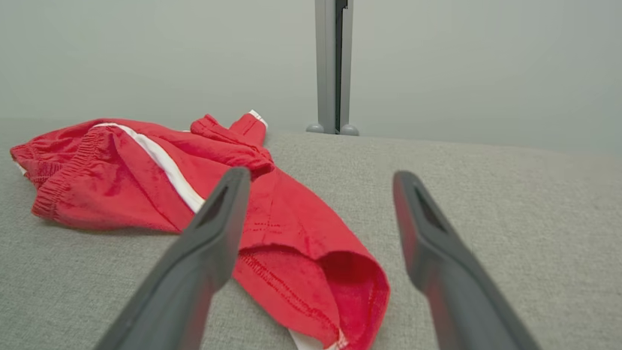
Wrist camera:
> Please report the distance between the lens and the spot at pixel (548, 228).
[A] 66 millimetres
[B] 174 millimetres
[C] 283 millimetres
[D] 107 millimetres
[C]
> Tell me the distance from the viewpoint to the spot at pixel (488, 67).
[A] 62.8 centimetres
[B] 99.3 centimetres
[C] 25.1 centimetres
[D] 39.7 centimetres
[A]
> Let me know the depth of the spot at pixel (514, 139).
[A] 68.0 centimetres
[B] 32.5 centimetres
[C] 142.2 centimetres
[A]
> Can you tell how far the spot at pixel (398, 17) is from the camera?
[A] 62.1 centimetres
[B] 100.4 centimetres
[A]
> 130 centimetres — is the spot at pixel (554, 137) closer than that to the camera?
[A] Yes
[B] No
[A]
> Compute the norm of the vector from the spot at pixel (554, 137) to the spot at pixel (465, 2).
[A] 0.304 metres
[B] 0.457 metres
[A]
